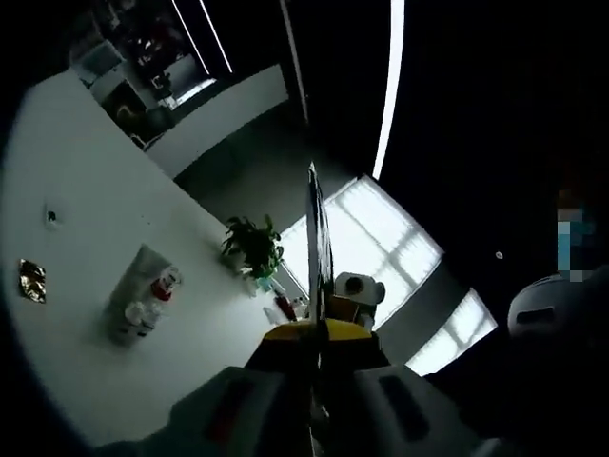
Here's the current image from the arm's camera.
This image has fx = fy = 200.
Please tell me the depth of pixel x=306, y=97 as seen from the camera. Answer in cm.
That's 269.4 cm.
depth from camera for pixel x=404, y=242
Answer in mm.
I'd say 2548 mm.
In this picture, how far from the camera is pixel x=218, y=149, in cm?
Its depth is about 344.1 cm.
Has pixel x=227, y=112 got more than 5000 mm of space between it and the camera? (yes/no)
no
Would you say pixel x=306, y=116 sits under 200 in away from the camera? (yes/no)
yes
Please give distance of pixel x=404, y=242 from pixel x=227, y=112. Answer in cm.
I get 314.7 cm.
